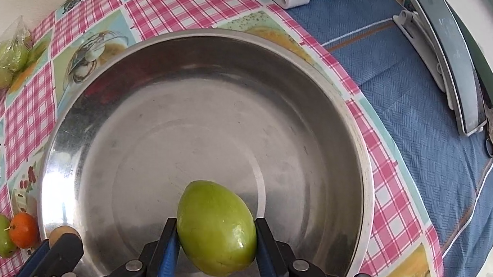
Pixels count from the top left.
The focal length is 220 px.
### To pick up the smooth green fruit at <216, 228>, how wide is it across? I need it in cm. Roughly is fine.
4 cm

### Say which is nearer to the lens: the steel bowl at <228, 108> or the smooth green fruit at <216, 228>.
The smooth green fruit

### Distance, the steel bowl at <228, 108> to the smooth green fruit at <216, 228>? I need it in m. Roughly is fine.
0.09 m

